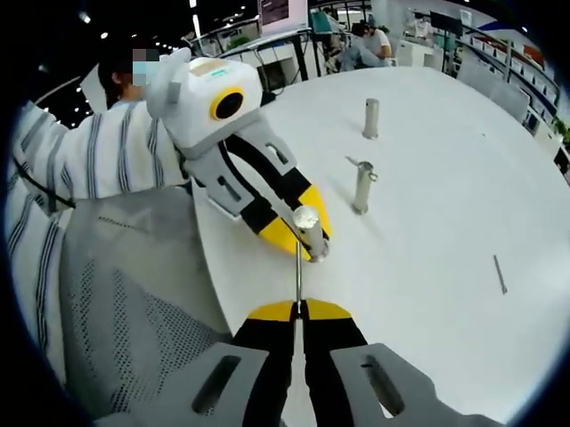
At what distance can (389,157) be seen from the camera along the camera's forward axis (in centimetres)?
23.4

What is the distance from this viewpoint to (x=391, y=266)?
0.522 feet

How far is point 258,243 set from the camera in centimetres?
20.1

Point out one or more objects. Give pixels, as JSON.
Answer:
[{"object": "spare cotter pin", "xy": [500, 275]}]

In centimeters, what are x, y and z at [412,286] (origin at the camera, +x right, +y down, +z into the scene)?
(11.0, 6.4, 14.3)

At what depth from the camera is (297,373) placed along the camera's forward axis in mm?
122

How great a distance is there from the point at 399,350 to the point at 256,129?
0.234 meters

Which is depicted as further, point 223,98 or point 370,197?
point 370,197

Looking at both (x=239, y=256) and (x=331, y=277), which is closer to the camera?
(x=331, y=277)

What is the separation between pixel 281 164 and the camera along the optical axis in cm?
15.7

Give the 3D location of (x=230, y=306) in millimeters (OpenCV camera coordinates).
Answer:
(-64, 89, 167)

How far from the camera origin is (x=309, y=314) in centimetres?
9.2

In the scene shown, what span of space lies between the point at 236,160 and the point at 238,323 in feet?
0.797

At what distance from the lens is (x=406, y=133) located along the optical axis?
259mm

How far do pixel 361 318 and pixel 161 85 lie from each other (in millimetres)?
232

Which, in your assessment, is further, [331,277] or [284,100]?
[284,100]

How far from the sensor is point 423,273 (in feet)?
0.480

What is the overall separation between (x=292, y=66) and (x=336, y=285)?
2.224 m
